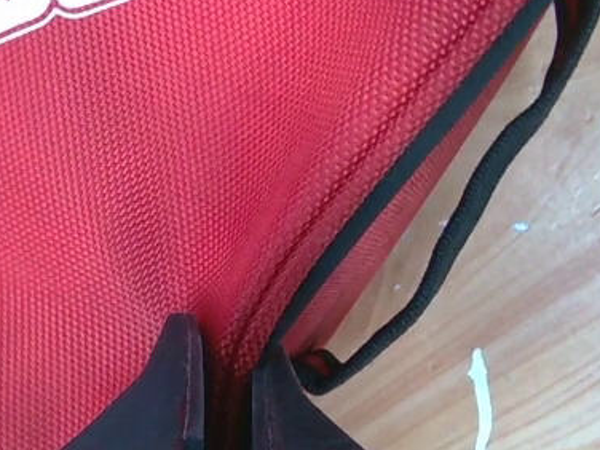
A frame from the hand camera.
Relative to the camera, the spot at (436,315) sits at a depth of 21.6 centimeters.
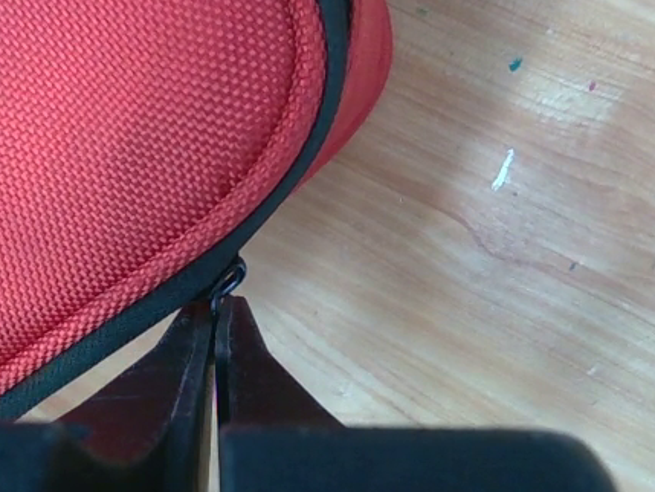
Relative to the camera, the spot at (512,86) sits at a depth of 18.6 centimeters.
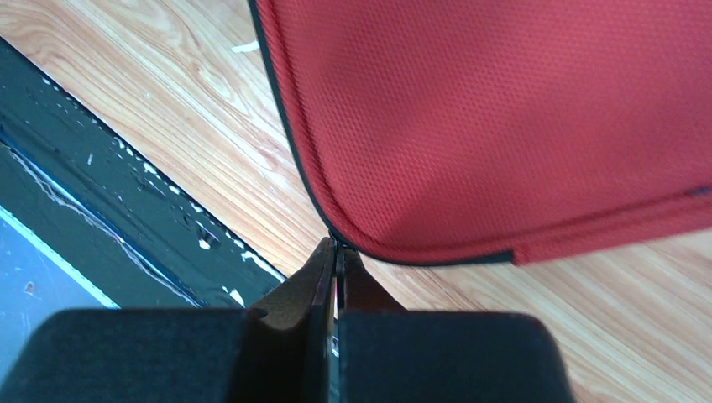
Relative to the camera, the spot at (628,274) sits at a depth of 18.6 centimeters.
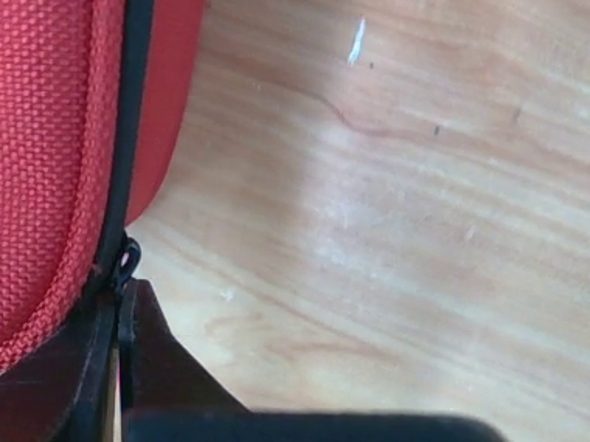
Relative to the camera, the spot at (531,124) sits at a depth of 19.9 centimeters.
